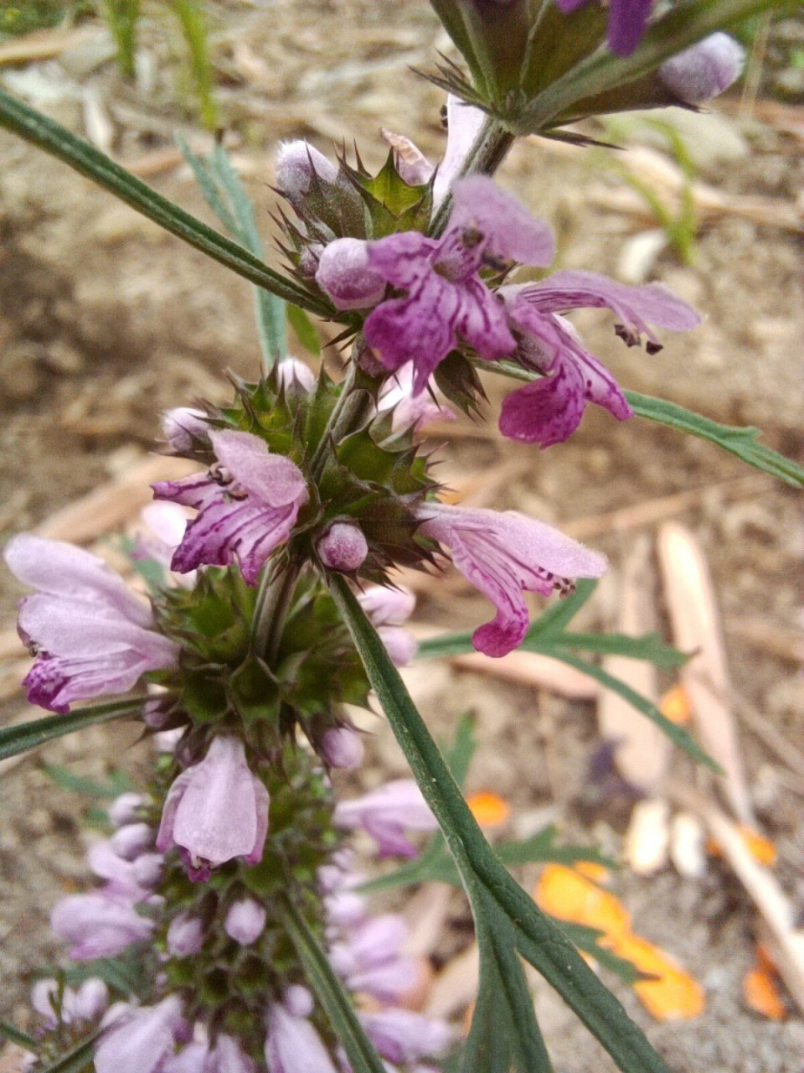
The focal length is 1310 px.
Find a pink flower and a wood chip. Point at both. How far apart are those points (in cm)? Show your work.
Pink flower: at (507, 563), depth: about 15.7 cm
Wood chip: at (705, 660), depth: about 34.8 cm
Offset across the image: about 7.4 cm
Depth offset = 34.8 - 15.7 = 19.1 cm
Distance = sqrt(offset across the image^2 + depth offset^2) = sqrt(7.4^2 + 19.1^2) = 20.5 cm
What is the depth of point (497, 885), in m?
0.139
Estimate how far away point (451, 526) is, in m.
0.156
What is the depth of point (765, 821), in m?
0.325
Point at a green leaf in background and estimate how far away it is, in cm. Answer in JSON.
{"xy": [244, 232], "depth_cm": 19.1}
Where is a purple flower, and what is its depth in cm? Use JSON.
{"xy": [451, 280], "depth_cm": 13.9}
